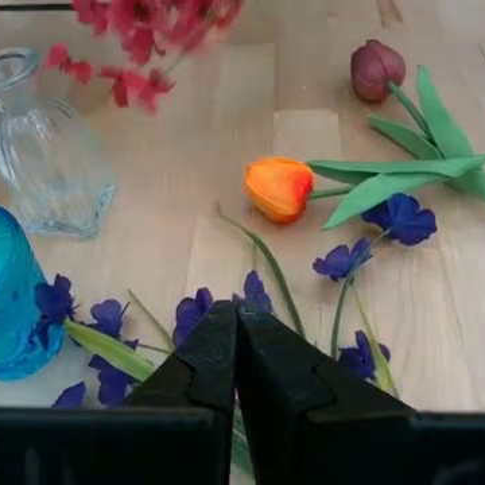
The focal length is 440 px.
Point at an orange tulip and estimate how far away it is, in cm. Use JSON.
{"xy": [279, 177], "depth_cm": 25.2}
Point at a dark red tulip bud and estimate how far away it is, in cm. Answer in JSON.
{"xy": [379, 66], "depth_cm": 30.4}
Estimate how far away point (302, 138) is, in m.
0.316
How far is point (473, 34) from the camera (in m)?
0.361
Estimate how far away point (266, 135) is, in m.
0.324
